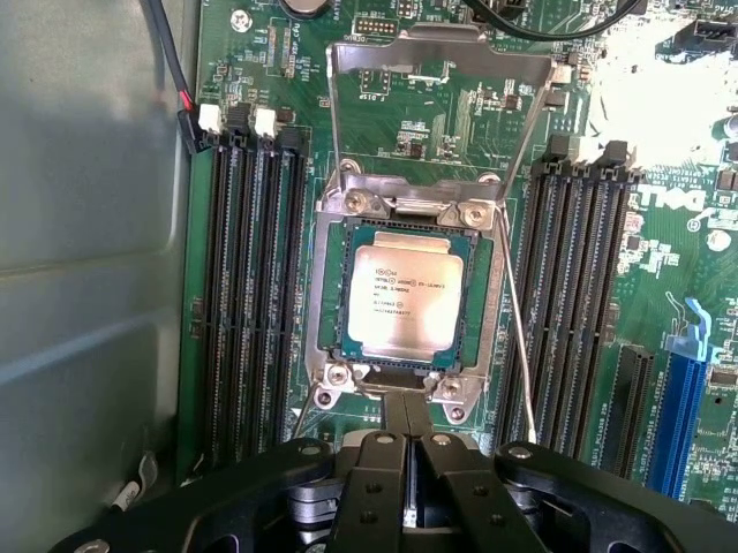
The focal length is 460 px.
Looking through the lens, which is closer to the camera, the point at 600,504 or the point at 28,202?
the point at 600,504

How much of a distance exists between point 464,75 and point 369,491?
15.4 centimetres

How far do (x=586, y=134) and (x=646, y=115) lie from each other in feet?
0.079

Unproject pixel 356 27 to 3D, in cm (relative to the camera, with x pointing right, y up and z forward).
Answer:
(-0.4, 9.9, 17.5)

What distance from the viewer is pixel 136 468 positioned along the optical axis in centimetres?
17.9

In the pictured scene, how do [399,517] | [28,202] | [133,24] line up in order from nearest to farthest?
[399,517] → [28,202] → [133,24]

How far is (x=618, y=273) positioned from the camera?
184 mm

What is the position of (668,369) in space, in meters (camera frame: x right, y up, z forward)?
(0.125, -0.037, 0.187)

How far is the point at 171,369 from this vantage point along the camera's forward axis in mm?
194

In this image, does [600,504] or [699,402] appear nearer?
[600,504]

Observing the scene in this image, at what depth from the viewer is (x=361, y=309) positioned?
0.181m

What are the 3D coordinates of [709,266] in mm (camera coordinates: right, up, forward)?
(138, 6, 182)

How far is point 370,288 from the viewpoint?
180mm

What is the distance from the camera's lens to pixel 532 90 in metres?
0.175

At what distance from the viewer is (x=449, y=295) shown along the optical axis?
179mm

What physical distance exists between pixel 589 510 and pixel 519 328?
0.101m

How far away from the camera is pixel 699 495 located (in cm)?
19.5

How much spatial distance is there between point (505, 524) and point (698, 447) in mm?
170

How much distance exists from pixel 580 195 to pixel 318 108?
4.25 inches

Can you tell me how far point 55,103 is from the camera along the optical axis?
0.366 feet

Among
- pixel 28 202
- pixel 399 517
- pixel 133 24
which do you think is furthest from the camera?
pixel 133 24

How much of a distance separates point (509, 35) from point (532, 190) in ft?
0.197

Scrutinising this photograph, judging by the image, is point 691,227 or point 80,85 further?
point 691,227
